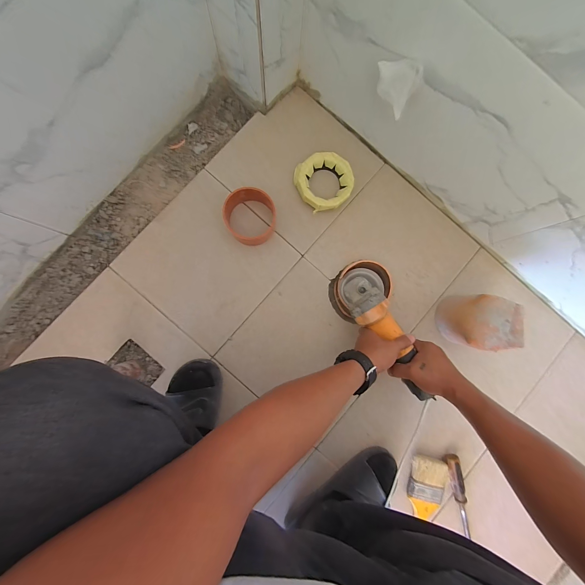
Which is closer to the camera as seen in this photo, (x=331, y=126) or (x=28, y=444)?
(x=28, y=444)

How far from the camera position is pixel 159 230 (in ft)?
1.823

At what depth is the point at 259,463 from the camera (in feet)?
0.773

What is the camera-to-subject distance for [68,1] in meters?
0.304

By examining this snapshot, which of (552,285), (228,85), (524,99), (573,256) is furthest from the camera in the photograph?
(228,85)

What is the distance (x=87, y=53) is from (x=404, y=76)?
0.449 metres

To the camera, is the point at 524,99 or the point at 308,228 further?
the point at 308,228

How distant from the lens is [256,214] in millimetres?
569

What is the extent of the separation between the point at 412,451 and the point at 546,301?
18.06 inches

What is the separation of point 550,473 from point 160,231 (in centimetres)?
71.8

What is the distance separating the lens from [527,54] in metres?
0.306

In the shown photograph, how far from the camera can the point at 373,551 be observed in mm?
324

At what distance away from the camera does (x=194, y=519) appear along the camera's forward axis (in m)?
0.167

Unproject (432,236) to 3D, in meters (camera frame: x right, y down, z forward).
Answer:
(0.318, -0.126, 0.583)

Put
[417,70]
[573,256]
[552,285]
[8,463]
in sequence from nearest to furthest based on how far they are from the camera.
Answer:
[8,463] → [417,70] → [573,256] → [552,285]

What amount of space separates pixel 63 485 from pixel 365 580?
30.3cm

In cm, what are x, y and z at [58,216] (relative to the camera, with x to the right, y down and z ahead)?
(-44.8, -14.5, 49.1)

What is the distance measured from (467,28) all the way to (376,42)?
13.3 centimetres

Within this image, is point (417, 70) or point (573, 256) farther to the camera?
point (573, 256)

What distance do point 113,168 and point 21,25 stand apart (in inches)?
10.04

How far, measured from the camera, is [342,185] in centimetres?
57.7

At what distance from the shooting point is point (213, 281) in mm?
553

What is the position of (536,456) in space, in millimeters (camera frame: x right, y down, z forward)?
(287, 193, 304)
